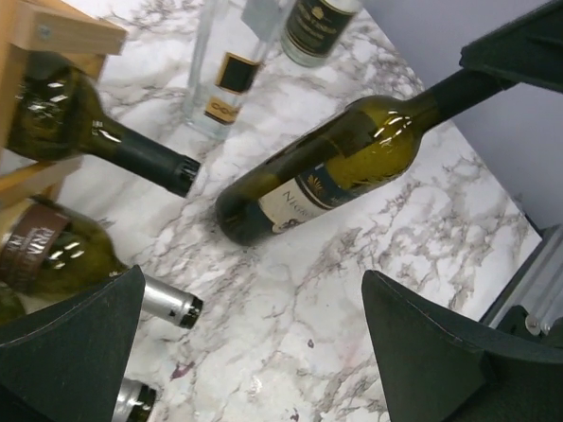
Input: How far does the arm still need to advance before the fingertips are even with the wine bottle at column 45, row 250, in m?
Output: 0.076 m
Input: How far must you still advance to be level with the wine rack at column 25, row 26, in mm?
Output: 109 mm
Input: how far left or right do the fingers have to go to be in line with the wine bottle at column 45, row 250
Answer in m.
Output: 0.152 m to the left
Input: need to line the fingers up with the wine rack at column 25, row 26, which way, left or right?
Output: left
